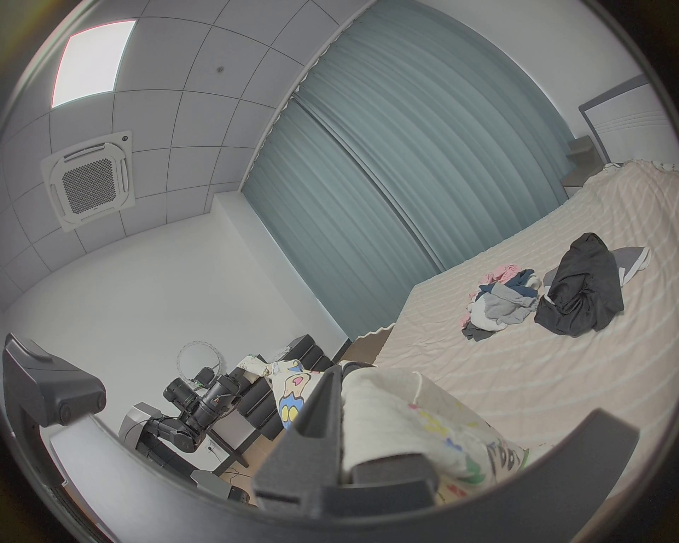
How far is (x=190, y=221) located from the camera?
86.68 inches

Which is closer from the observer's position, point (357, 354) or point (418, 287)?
point (418, 287)

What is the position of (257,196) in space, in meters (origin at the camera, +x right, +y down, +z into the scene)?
(-1.207, -1.106, 2.453)

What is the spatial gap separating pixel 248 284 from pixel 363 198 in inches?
73.57

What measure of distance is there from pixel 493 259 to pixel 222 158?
9.573 ft

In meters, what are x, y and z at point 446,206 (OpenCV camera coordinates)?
(0.916, -0.554, 1.374)

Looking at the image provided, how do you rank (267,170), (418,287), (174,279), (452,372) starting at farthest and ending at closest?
(267,170) → (174,279) → (418,287) → (452,372)

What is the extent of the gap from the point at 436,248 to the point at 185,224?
3.219m

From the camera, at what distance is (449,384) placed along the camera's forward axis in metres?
0.512

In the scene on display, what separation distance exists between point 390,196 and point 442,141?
657 mm

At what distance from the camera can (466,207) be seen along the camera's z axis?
1288 mm

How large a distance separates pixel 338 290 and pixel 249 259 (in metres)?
1.259

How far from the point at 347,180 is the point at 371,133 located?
0.506 m

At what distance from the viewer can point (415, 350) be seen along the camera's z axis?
82.9cm

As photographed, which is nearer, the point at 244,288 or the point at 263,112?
the point at 263,112

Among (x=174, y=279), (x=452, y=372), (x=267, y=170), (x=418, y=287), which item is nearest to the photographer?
(x=452, y=372)

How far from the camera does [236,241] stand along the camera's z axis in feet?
7.653

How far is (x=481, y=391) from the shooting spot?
1.299 ft

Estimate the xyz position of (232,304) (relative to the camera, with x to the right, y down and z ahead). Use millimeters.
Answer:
(-1368, 419, 2116)

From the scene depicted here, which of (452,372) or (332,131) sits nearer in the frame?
(452,372)

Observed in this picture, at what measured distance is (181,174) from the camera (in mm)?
1551

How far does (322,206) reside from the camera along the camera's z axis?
6.540 ft

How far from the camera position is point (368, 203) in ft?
5.647
